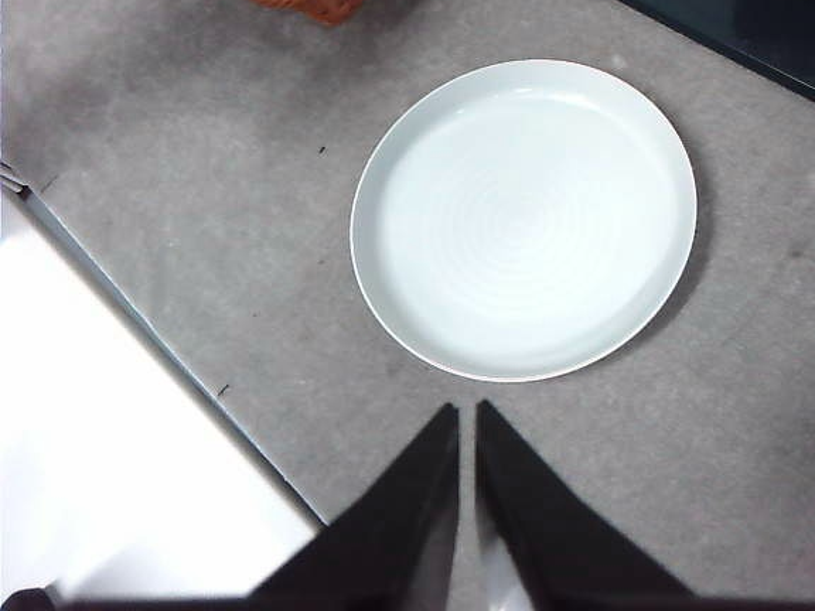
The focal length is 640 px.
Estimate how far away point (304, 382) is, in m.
0.359
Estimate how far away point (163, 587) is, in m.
0.340
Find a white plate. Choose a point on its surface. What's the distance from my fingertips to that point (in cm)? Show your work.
Where the fingertips would meet: at (469, 422), depth ≈ 12.3 cm
White plate: at (524, 228), depth ≈ 35.1 cm
Forward = object depth - fingertip depth = 35.1 - 12.3 = 22.8 cm
Right of the fingertips ≈ 3.2 cm
Down from the fingertips ≈ -5.3 cm
Straight-line distance = sqrt(forward^2 + right^2 + down^2) = sqrt(22.8^2 + 3.2^2 + (-5.3)^2) = 23.6 cm
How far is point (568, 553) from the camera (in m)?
0.073
